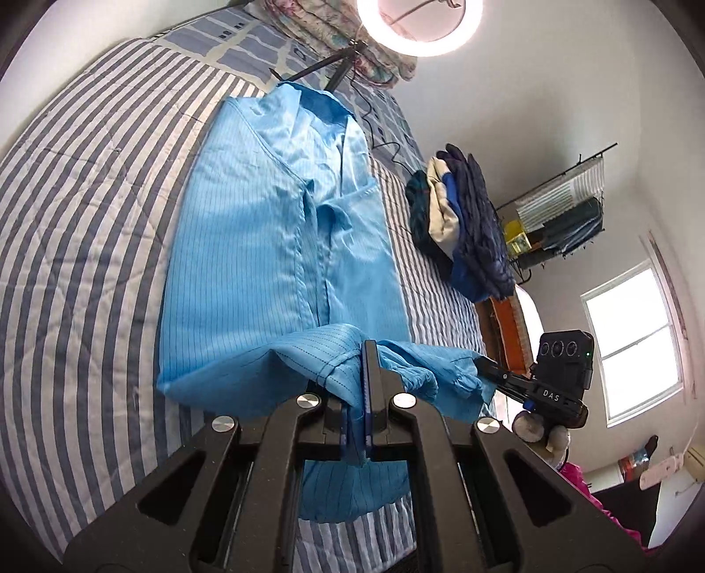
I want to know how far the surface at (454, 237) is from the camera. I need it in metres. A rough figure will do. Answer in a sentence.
The distance between the lens and the surface at (454, 237) is 0.51m.
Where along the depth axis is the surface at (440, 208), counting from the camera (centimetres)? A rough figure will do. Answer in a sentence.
The surface at (440, 208) appears at a camera distance of 55cm.
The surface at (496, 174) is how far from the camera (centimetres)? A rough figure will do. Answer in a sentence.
Looking through the camera, the surface at (496, 174) is about 200cm away.
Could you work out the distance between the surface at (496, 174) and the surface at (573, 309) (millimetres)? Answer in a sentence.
In the real scene, the surface at (496, 174) and the surface at (573, 309) are separated by 1986mm, point to point.
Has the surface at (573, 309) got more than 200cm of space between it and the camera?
yes
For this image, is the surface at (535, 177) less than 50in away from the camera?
no
